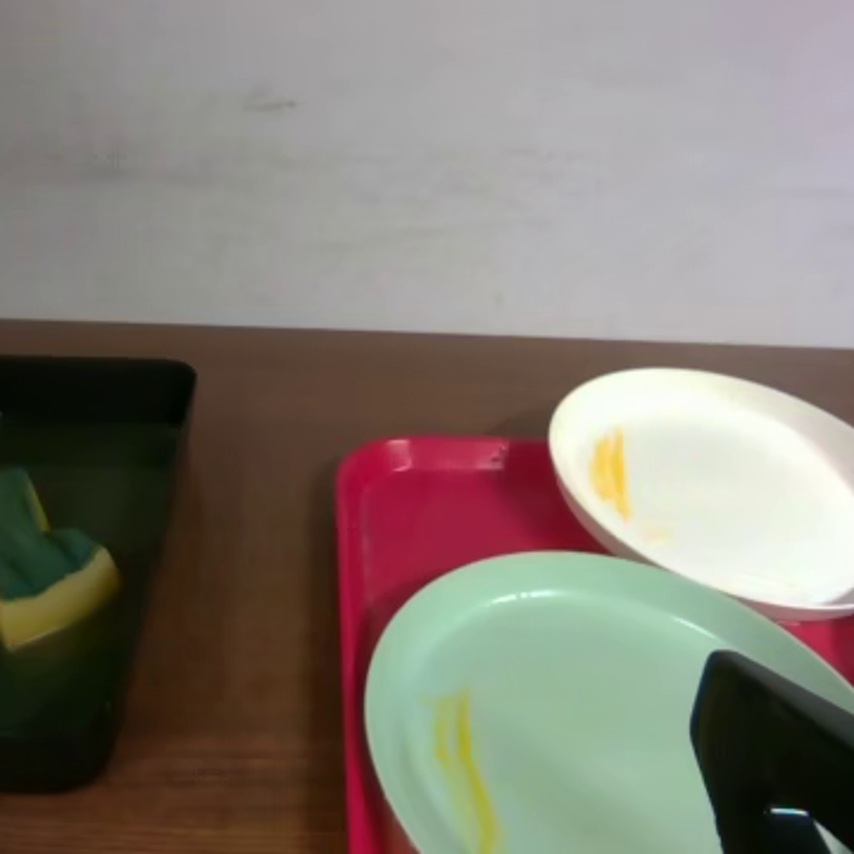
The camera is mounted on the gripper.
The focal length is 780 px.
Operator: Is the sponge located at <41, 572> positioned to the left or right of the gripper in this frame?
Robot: left
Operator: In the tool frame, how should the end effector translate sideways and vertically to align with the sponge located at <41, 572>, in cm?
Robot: 11.8cm left, then 12.7cm down
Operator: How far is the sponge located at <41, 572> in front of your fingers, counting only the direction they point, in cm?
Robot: 19.6cm
